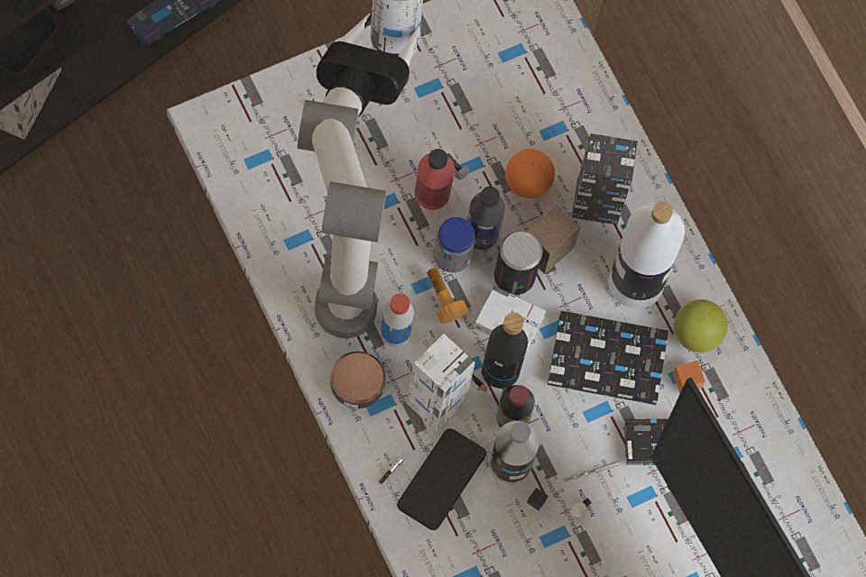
Looking through the camera, the phone near (441, 479) is about 4.4 meters away.
The distance separating point (279, 348) and the phone near (441, 479) is roughly 1.0 meters.
Looking at the bottle near (434, 179) and point (279, 348), the camera sits closer to the bottle near (434, 179).
